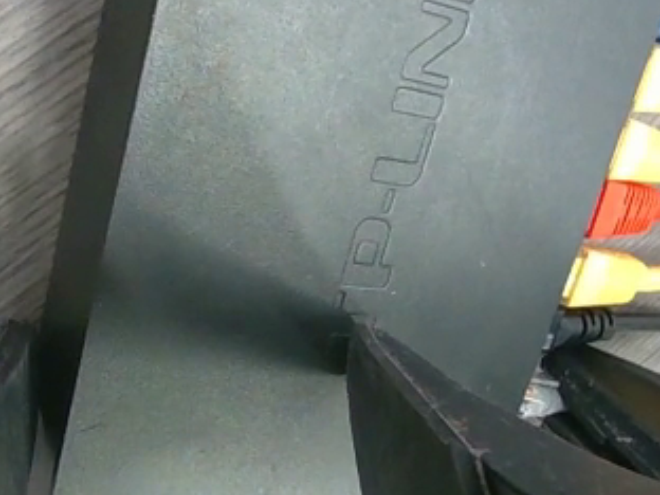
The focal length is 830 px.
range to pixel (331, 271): 145 mm
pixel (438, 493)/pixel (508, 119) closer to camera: pixel (438, 493)
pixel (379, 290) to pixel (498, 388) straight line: 41 mm
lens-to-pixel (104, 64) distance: 129 mm
